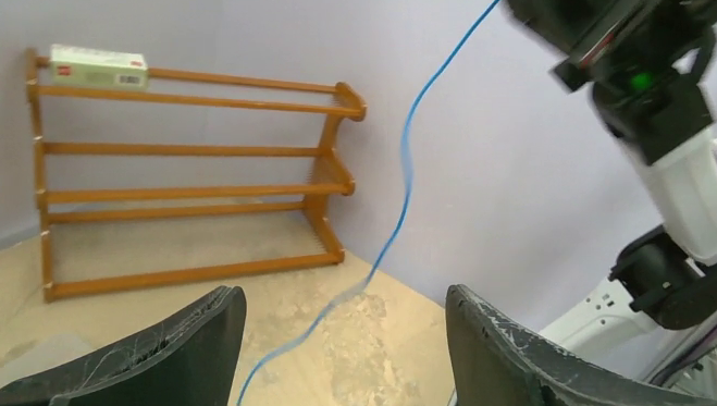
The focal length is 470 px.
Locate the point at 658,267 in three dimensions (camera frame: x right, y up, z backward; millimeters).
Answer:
(310, -66, -471)

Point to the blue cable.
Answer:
[404,159]

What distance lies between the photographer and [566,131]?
754 millimetres

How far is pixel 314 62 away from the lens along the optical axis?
2.976 ft

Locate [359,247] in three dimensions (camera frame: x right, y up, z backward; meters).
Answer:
(0.003, -0.097, -1.011)

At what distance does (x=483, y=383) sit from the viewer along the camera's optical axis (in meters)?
0.10

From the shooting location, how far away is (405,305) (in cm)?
89.3

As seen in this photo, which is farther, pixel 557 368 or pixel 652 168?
pixel 652 168

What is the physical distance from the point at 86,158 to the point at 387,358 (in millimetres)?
580

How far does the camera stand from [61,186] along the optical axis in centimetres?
74.4

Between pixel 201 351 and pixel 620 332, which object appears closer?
pixel 201 351

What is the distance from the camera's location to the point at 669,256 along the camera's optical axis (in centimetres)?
46.8

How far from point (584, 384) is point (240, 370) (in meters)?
0.68

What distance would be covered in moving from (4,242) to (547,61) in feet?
2.95

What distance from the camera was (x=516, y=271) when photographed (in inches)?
34.72

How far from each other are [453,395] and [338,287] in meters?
0.28

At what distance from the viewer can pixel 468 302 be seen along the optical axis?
0.394 ft

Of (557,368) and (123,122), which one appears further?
(123,122)
